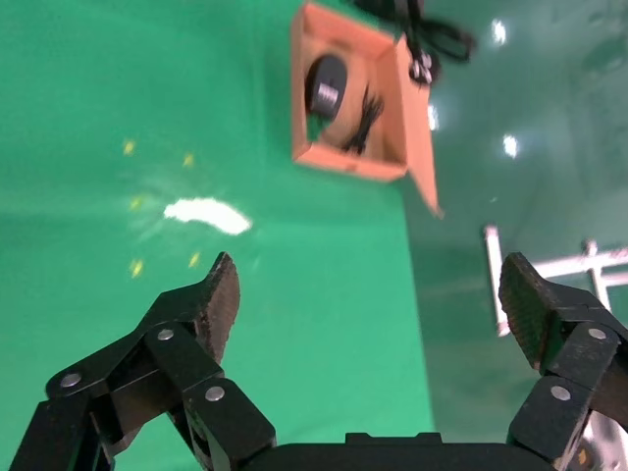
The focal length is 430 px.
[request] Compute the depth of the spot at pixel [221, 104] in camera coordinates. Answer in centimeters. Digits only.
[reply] 51.7
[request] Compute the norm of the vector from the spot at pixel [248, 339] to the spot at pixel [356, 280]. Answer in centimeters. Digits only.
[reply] 16.9
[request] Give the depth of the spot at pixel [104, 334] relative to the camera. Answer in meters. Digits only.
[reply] 0.393
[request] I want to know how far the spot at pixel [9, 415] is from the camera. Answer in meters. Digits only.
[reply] 0.345
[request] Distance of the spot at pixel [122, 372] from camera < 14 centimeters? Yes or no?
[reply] Yes
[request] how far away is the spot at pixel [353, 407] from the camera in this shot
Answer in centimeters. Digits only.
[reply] 51.2
